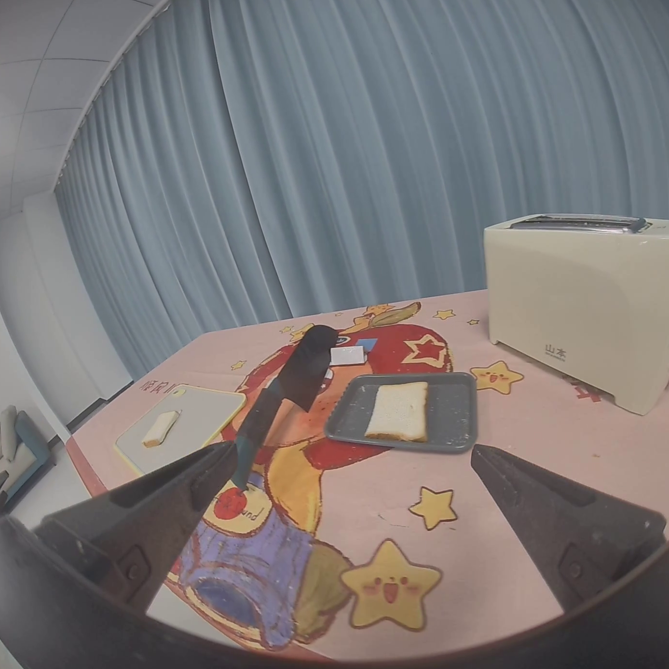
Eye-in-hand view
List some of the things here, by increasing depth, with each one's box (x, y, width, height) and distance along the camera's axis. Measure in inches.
1. gray tray: [325, 372, 152, 82]; 9.3 in
2. bread slice: [365, 381, 63, 61]; 10.0 in
3. bread slice: [142, 411, 38, 37]; 12.7 in
4. cutting board: [115, 384, 131, 91]; 14.6 in

